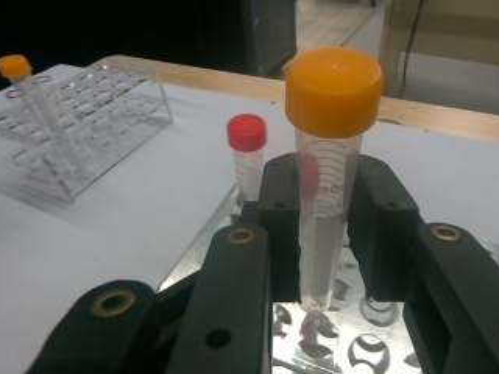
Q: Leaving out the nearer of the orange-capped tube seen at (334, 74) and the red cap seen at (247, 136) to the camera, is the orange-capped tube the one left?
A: no
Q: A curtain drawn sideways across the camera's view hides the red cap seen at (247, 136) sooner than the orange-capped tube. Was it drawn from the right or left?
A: left
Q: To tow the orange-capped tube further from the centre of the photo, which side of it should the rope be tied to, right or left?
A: right
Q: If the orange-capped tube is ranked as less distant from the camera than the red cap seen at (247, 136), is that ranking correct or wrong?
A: correct
